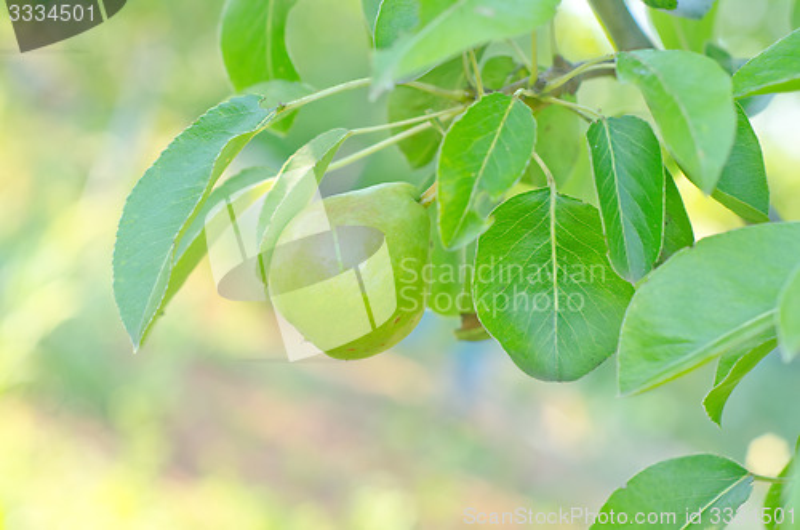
Query: How much distance lies between the green pear @ (354, 269) and the green leaf @ (175, 205), point to point? Tell me briefly.
Result: Roughly 0.067 m.
Query: For a 0.1 m opening, is the green pear @ (354, 269) narrow enough? Yes or no?
Result: Yes
